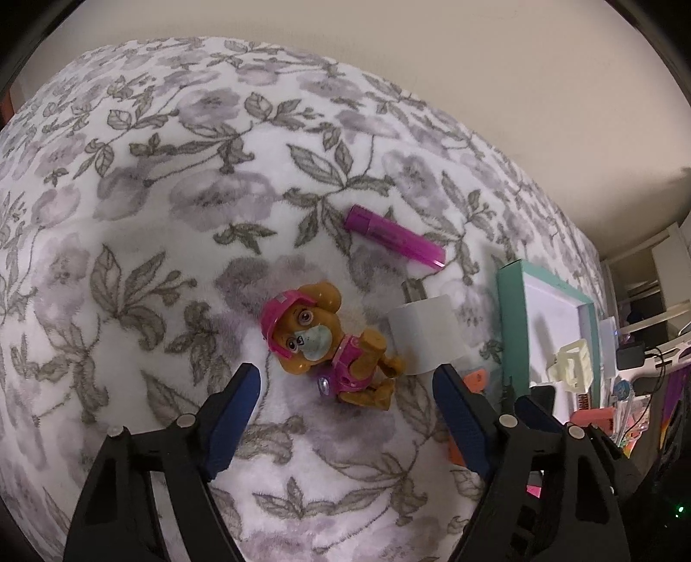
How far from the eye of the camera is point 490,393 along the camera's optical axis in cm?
18.4

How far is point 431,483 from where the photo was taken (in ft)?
0.481

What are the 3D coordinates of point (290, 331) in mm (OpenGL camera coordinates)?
(-24, -15, -115)

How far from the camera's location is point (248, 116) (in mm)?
181

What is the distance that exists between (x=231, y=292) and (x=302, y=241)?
5.5 centimetres

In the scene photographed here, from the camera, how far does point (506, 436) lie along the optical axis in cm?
6.2

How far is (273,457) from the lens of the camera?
123 millimetres

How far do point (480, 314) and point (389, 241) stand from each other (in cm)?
10.0

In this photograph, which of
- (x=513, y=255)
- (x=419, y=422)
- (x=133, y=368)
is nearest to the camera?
(x=133, y=368)

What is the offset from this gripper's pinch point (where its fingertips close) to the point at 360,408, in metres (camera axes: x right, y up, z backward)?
(0.009, -0.031, -0.017)

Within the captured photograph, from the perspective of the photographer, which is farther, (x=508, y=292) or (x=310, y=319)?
(x=508, y=292)

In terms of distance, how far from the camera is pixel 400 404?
157mm

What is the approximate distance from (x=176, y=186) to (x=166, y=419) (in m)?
0.147

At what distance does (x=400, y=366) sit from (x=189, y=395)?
11.4 centimetres

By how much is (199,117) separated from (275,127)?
71mm

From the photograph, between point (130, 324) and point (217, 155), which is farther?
point (217, 155)

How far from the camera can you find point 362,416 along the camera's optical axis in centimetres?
14.6

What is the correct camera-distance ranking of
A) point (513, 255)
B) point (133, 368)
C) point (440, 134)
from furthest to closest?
point (440, 134)
point (513, 255)
point (133, 368)

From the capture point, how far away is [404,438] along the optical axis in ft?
0.494

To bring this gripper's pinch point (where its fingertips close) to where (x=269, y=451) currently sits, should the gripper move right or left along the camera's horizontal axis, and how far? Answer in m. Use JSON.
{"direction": "left", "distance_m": 0.041}

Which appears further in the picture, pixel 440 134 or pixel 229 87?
pixel 440 134

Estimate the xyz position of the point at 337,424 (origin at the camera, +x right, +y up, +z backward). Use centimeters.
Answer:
(-0.4, -7.3, -14.0)

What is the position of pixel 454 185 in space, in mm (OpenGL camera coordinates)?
(112, 115, -239)

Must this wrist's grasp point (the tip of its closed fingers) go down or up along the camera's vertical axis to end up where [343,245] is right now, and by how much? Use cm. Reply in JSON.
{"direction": "up", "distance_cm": 6.9}

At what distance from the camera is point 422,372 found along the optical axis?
0.143 meters

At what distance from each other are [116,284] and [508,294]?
0.295m

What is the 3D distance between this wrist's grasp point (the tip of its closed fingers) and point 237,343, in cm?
5.9
